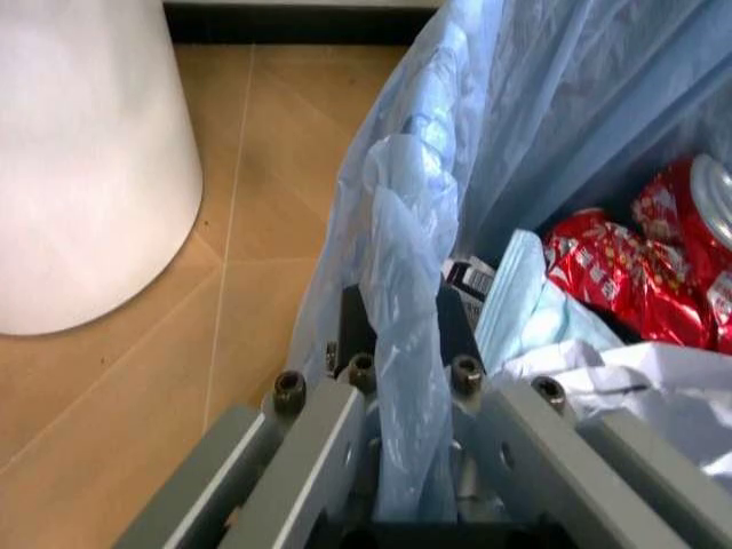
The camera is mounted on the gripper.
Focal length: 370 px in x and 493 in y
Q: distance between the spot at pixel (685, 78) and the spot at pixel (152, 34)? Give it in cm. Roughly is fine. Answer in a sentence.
The segment joining the spot at pixel (685, 78) and the spot at pixel (152, 34) has a length of 46 centimeters.
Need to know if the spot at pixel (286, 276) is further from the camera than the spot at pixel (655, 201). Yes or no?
yes
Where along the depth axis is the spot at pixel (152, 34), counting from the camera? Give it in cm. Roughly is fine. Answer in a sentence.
Seen from the camera, the spot at pixel (152, 34) lies at a depth of 40 centimeters.
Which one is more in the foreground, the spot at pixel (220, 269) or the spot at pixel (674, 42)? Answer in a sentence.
The spot at pixel (220, 269) and the spot at pixel (674, 42) differ in depth, and the closer of them is the spot at pixel (674, 42).
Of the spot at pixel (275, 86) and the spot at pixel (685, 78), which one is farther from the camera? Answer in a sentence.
Between the spot at pixel (275, 86) and the spot at pixel (685, 78), the one that lies farther from the camera is the spot at pixel (275, 86).
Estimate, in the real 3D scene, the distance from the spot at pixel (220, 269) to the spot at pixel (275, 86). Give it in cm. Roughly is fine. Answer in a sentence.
The spot at pixel (220, 269) and the spot at pixel (275, 86) are 34 centimeters apart.
